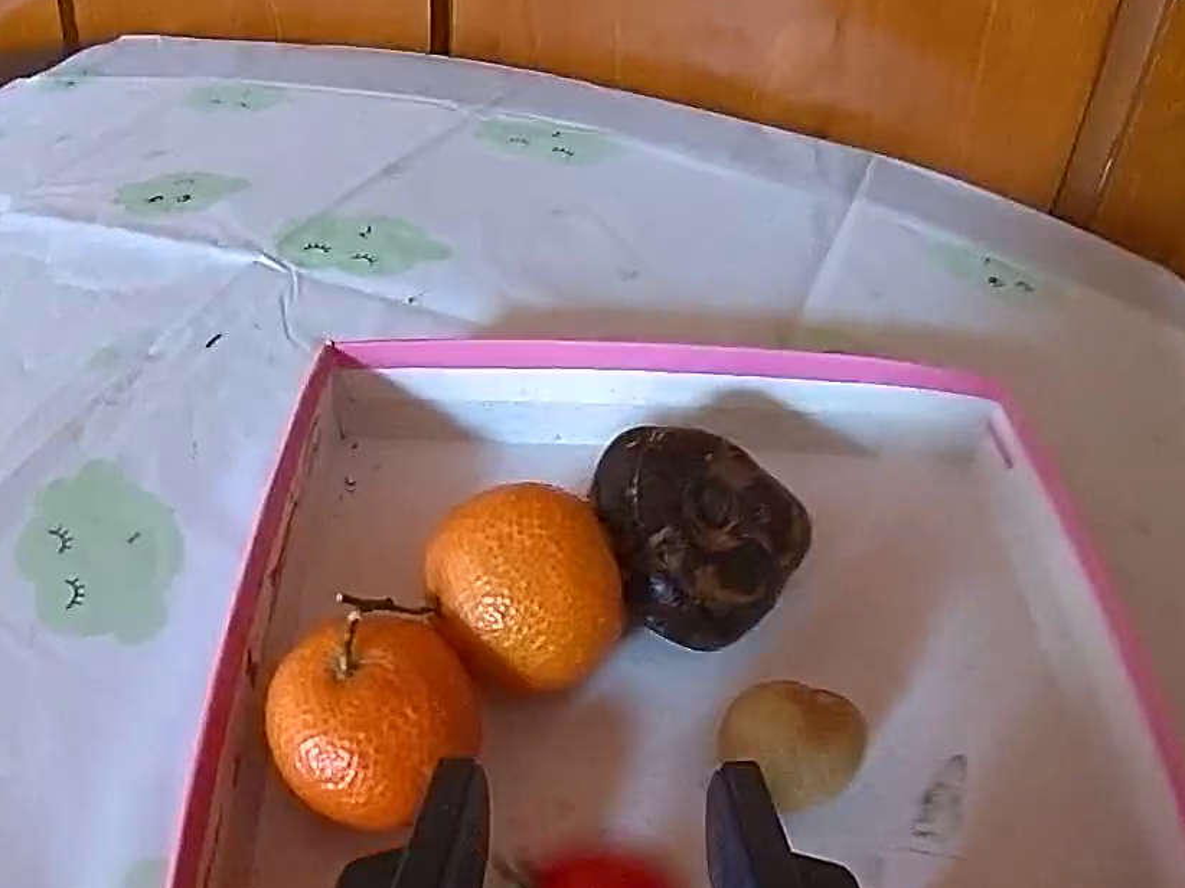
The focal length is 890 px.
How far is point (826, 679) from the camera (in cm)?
19.3
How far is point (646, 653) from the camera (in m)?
0.195
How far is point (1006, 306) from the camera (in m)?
0.322
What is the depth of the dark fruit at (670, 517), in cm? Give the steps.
Real size ≈ 4.8 cm
Endpoints: (601, 456), (772, 607)
Size in the image = √((772 − 601)² + (607 − 456)²) = 228 px
Depth = focal length × real size ÷ size in the image = 890 × 4.8 ÷ 228 = 18.7 cm
